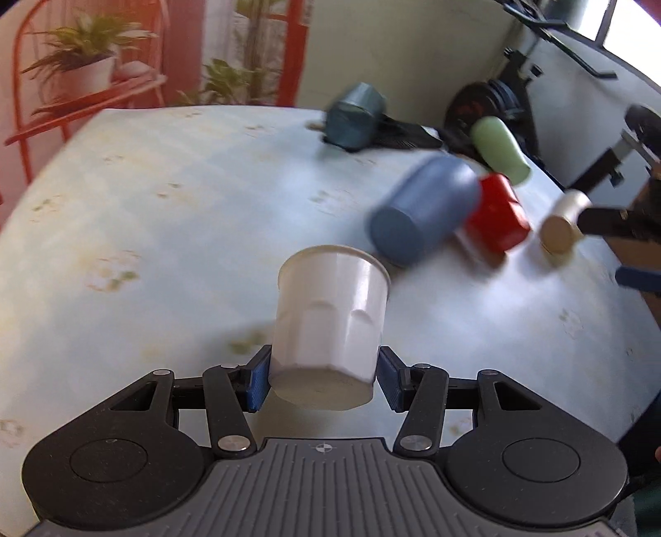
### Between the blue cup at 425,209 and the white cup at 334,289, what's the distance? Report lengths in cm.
Roughly 12.4 cm.

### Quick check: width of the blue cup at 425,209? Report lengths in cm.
Roughly 5.6 cm.

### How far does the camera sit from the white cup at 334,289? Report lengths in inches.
Roughly 5.0 in.

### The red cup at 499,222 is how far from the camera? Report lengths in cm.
Roughly 26.1 cm.

